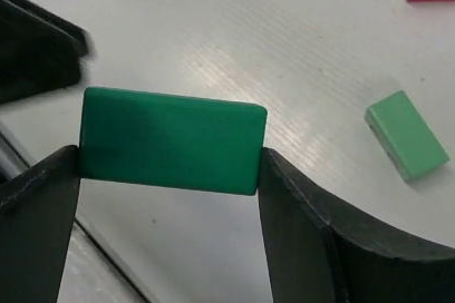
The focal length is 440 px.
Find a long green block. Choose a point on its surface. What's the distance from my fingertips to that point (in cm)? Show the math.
Where the fingertips would meet: pixel (167, 158), depth ~ 14.9 cm
Long green block: pixel (142, 138), depth ~ 14.0 cm
Forward = object depth - fingertip depth = 14.0 - 14.9 = -0.9 cm
Right of the fingertips ~ -0.8 cm
Down from the fingertips ~ -0.8 cm
Straight-line distance = sqrt(forward**2 + right**2 + down**2) = sqrt((-0.9)**2 + (-0.8)**2 + (-0.8)**2) = 1.4 cm
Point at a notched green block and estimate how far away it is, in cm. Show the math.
Position in the image: (402, 130)
Edge pixels: (382, 100), (429, 172)
Apparent size = sqrt((429 - 382)**2 + (172 - 100)**2) = 86 px
True size ~ 5.9 cm
Distance from the camera = focal length * true size / apparent size = 440 * 5.9 / 86 = 30.2 cm
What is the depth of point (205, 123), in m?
0.140
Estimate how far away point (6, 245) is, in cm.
8.9
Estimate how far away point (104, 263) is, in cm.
38.8
